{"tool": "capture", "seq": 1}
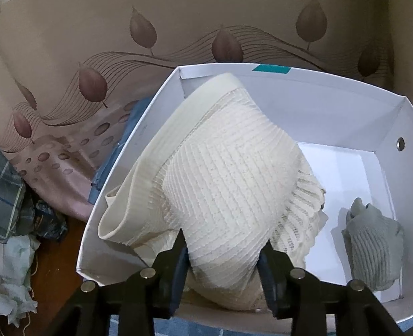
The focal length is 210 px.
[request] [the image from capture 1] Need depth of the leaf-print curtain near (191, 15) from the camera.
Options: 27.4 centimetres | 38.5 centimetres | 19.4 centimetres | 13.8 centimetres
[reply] 27.4 centimetres
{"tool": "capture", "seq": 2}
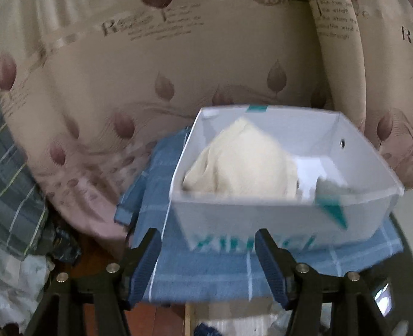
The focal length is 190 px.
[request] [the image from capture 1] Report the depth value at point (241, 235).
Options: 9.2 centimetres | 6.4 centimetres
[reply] 9.2 centimetres
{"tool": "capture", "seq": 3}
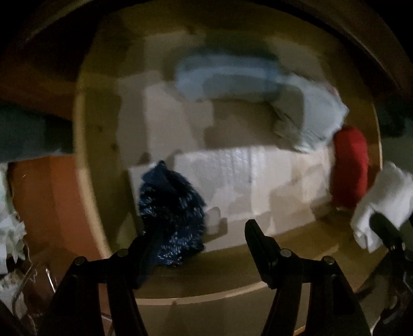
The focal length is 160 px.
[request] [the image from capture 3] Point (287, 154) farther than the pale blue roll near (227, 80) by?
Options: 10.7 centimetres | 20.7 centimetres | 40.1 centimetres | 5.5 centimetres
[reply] 5.5 centimetres
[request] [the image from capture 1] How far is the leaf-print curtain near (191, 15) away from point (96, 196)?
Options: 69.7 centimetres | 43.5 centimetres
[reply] 43.5 centimetres
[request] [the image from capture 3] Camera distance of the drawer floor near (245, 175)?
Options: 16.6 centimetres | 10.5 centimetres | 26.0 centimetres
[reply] 16.6 centimetres
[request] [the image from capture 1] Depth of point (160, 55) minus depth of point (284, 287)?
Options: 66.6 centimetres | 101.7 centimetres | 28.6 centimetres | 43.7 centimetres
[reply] 28.6 centimetres
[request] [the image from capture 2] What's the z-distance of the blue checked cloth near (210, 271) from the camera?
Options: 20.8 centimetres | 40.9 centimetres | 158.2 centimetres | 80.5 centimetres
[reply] 20.8 centimetres
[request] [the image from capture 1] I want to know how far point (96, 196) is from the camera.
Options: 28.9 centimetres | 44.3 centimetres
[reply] 44.3 centimetres
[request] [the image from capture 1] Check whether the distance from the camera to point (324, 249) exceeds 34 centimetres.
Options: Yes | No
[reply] No
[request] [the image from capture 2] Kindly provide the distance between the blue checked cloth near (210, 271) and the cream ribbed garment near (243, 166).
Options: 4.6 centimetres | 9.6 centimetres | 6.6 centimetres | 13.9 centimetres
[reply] 13.9 centimetres
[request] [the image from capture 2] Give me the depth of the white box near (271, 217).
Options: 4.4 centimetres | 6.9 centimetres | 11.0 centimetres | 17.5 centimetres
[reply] 17.5 centimetres
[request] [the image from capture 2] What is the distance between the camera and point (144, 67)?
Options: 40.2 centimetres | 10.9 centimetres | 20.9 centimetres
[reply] 40.2 centimetres
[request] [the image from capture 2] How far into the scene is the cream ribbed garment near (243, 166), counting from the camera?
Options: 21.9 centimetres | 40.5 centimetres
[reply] 21.9 centimetres
